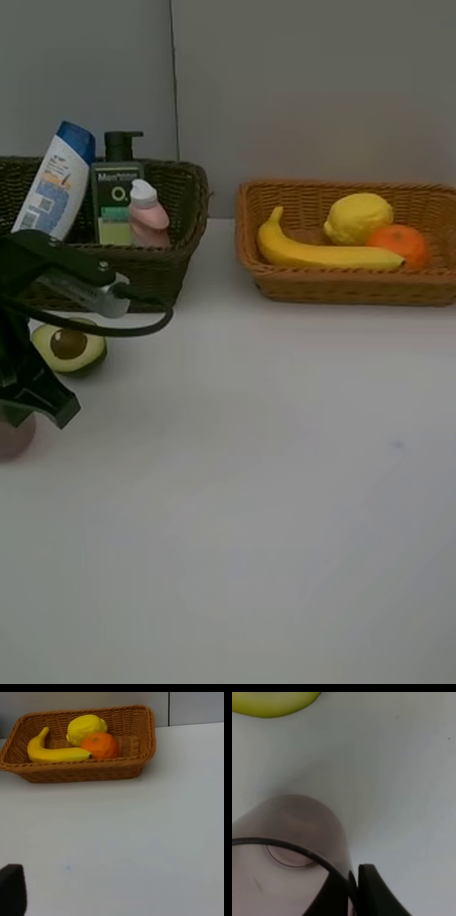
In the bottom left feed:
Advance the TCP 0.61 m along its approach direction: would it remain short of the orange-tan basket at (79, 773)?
no

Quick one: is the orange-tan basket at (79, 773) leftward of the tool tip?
yes

